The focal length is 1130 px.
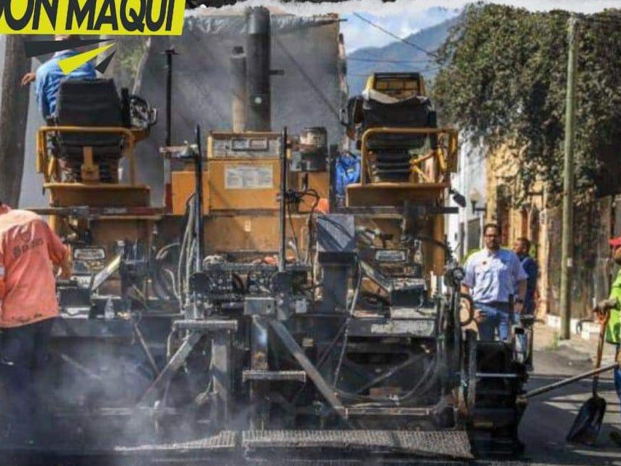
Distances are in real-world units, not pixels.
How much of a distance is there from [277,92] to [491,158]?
16246mm

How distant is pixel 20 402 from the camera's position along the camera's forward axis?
254 inches

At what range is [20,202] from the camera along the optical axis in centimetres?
1440

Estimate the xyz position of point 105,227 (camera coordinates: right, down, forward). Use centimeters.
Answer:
(-147, -4, 814)

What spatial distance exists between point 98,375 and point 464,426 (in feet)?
7.59

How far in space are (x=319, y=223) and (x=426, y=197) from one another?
3.24ft

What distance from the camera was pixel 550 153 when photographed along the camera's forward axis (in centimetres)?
2053

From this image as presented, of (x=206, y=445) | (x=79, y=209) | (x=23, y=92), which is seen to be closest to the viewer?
(x=206, y=445)

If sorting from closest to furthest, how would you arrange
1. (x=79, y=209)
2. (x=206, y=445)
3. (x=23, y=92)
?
(x=206, y=445)
(x=79, y=209)
(x=23, y=92)

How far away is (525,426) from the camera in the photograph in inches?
350

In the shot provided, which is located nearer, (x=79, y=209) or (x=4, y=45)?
(x=79, y=209)

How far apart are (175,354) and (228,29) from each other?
4.63 m

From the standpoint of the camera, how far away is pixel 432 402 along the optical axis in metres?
7.23

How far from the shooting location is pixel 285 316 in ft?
22.9

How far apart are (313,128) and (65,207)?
7.31 ft

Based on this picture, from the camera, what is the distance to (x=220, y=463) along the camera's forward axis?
20.8 ft

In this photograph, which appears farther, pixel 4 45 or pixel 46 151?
pixel 4 45

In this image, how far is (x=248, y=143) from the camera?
8.11 meters

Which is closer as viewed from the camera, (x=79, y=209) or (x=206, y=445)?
(x=206, y=445)

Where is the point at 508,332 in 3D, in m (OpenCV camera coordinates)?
(1.78, 0.89, 10.12)

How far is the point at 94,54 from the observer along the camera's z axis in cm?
809

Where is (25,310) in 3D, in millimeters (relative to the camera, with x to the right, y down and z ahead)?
(-1623, 442, 6467)

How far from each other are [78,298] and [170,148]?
1.64 metres
